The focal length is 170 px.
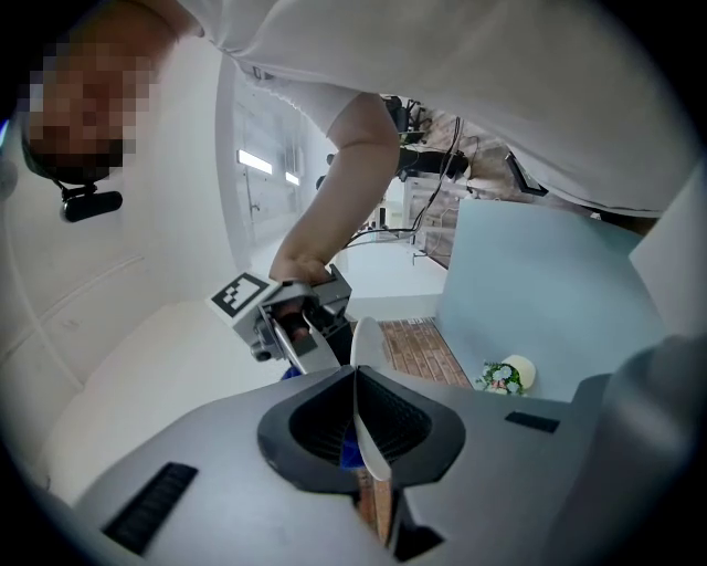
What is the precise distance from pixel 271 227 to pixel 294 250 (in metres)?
3.894

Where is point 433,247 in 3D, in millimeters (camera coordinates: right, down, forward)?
(1237, -586, 2420)

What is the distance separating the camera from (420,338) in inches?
37.89

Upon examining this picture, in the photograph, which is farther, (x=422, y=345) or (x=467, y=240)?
(x=422, y=345)

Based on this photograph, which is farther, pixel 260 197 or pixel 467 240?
pixel 260 197

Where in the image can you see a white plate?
(368, 338)

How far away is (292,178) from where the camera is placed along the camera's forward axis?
162.53 inches

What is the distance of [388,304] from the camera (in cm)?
108.9

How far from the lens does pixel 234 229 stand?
1003mm

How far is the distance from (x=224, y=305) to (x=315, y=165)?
548.5 cm

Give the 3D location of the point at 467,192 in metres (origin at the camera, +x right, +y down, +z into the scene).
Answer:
(1.267, -1.023, 1.514)

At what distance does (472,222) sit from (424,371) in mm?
762

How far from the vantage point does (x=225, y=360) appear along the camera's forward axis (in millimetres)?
642

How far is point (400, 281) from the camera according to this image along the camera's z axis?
1.240 m

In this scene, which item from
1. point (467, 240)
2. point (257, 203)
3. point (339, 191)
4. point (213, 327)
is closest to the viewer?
point (339, 191)

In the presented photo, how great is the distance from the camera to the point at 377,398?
0.084m

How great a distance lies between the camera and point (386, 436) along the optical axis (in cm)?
7.4

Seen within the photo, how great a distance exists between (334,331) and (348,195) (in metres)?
0.175
